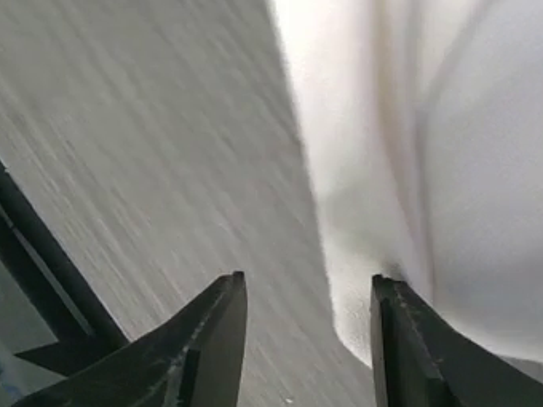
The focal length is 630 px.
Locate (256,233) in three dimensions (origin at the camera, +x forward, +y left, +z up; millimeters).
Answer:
(194, 4, -9)

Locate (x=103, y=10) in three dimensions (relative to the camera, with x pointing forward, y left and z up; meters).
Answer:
(0.192, 0.050, 0.058)

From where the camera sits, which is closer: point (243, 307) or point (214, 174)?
point (243, 307)

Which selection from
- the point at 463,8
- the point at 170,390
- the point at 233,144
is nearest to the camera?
the point at 170,390

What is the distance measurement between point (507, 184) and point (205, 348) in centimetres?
8.3

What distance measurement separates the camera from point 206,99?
18.4 centimetres

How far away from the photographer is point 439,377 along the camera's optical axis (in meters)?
0.082

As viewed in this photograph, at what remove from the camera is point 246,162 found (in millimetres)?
185

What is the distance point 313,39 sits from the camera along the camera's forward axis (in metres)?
0.155

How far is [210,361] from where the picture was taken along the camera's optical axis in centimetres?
10.1

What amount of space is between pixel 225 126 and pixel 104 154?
0.054 m

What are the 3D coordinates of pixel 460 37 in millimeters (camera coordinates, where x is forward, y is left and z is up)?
(135, -42, 37)

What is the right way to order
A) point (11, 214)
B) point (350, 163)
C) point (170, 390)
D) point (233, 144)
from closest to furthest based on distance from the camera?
point (170, 390) → point (350, 163) → point (233, 144) → point (11, 214)

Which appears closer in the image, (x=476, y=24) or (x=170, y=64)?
(x=476, y=24)

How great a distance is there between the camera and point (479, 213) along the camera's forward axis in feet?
0.482

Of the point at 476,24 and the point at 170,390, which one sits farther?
the point at 476,24

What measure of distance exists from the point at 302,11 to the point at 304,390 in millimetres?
124

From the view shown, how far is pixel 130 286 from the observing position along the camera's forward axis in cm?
23.8

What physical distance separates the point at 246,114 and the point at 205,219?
0.138 ft

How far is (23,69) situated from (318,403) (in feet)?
0.499

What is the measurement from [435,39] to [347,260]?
0.066 meters

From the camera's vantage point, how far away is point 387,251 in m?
0.164

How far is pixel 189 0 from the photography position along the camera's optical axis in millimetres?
174
